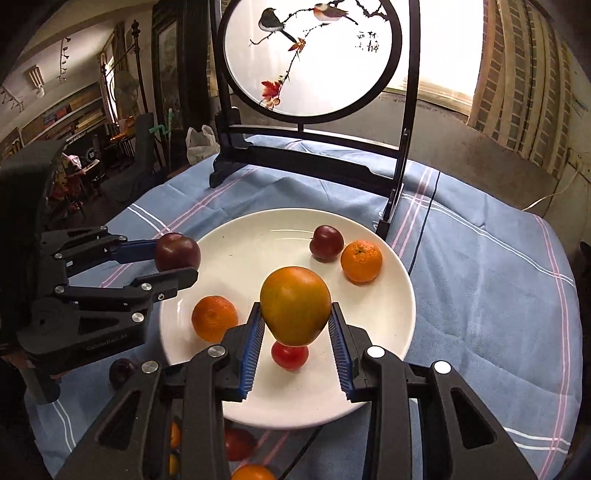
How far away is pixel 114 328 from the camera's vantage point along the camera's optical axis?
8.3 centimetres

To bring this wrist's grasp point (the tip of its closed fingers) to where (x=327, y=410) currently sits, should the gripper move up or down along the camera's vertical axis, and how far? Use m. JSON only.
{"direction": "down", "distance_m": 0.080}

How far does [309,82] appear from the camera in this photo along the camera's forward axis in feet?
0.90

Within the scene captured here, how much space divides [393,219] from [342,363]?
30.6 cm

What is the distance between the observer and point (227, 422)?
140 millimetres

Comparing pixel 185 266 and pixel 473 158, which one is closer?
pixel 185 266

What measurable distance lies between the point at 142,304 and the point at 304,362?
12.9 cm

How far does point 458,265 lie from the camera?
261 millimetres

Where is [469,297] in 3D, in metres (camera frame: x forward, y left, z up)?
(0.224, -0.219, -0.059)

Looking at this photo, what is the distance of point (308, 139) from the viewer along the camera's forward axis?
0.34 metres

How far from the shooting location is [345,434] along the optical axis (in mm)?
140

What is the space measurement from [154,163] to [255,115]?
1.07 m

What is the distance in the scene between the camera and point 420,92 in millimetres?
652

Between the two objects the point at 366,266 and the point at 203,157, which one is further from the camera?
the point at 203,157

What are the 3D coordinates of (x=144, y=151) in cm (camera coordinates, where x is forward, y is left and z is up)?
(147.7, 129.5, 84.3)

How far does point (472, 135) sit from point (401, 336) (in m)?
0.93

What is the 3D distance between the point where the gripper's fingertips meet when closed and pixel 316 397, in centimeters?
8.9

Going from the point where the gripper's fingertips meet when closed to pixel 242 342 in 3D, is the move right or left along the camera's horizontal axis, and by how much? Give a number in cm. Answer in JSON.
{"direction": "left", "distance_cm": 2.2}

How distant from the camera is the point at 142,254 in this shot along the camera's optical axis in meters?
0.16

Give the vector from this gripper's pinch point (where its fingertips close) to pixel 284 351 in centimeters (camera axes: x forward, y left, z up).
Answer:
(4.2, 1.1, -4.4)

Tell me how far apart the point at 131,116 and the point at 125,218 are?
269.3 cm

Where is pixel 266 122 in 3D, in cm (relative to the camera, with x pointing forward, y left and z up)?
(111.9, 17.1, 72.0)

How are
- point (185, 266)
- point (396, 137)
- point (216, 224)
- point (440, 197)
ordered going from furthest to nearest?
point (396, 137) > point (440, 197) > point (216, 224) > point (185, 266)

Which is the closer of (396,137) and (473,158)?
(473,158)

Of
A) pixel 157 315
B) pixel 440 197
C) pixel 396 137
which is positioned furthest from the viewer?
pixel 396 137

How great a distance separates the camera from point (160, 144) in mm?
1567

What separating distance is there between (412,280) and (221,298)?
21.9cm
